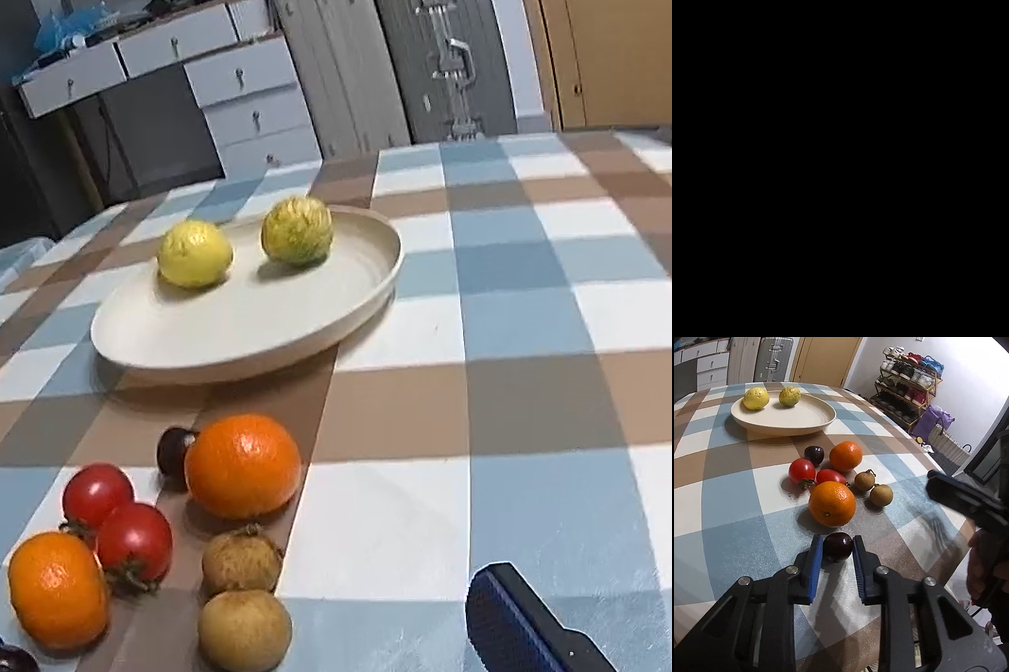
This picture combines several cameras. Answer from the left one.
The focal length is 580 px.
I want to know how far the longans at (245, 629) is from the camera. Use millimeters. 151 mm
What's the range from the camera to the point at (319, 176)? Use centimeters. 60.4 cm
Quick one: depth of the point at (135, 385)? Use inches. 12.8 in
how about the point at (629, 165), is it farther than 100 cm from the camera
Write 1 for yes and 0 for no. 0
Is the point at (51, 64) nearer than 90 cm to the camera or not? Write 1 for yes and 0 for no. 0
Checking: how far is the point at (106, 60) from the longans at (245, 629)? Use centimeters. 204.5 cm
